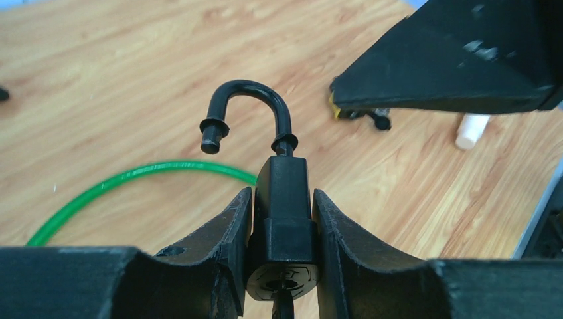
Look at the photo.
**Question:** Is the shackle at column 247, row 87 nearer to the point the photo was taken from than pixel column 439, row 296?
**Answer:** no

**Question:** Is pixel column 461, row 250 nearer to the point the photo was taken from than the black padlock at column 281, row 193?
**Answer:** no

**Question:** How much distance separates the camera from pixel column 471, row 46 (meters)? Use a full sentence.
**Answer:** Pixel column 471, row 46 sits 0.109 meters from the camera.

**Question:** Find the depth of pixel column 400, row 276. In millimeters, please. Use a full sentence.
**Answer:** Pixel column 400, row 276 sits 43 millimeters from the camera.

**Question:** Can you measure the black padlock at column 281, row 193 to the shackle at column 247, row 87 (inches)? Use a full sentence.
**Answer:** Measured point to point, the black padlock at column 281, row 193 and the shackle at column 247, row 87 are 2.5 inches apart.

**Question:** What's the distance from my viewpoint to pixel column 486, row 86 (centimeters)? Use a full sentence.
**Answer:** The range from the camera to pixel column 486, row 86 is 10.4 centimeters.

